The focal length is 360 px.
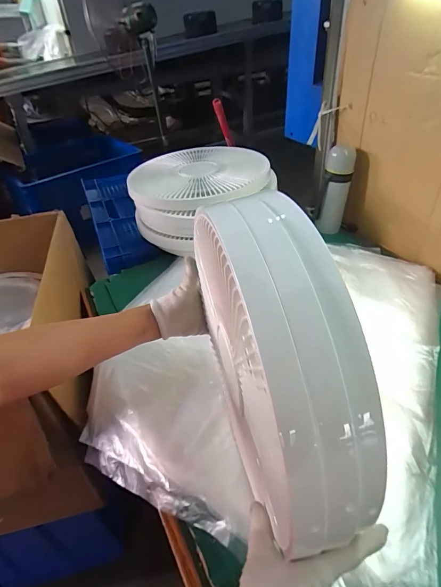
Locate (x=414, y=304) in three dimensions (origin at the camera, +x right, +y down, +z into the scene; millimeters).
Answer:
(368, 21, 688)

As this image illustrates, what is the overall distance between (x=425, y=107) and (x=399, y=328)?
16.63 inches

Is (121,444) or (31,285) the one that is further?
(31,285)

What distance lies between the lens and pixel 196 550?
43.1cm

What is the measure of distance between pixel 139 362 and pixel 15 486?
27.6 cm

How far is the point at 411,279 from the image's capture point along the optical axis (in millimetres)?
752

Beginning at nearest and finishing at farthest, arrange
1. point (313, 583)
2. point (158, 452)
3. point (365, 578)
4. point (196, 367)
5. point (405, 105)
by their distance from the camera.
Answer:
point (313, 583) < point (365, 578) < point (158, 452) < point (196, 367) < point (405, 105)

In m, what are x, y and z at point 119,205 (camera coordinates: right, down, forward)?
(-0.318, -0.278, 1.144)

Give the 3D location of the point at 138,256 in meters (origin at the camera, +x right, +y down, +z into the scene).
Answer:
(-0.206, -0.093, 0.915)

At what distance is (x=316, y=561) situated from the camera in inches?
11.78

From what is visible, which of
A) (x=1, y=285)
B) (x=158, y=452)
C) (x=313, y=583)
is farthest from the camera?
(x=1, y=285)

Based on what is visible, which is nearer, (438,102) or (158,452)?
(158,452)

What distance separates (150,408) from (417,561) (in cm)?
38.0

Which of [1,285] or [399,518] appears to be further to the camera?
[1,285]

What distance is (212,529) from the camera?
0.426m

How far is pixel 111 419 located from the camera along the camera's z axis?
57.1cm

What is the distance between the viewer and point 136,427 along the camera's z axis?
0.528 m

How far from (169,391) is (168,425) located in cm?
6.1

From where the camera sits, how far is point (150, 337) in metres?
0.527

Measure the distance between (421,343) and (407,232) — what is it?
1.078 ft

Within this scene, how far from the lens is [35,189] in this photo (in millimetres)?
2147

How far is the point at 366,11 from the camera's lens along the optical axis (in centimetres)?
71.0

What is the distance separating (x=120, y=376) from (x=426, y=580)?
47.6cm
